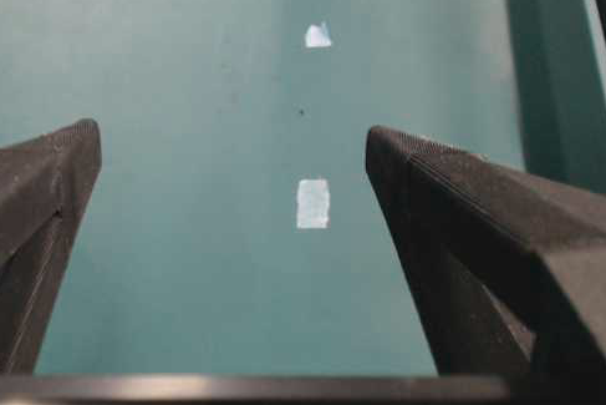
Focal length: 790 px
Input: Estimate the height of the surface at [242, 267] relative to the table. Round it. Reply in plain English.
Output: The surface at [242, 267] is 0 centimeters above the table.
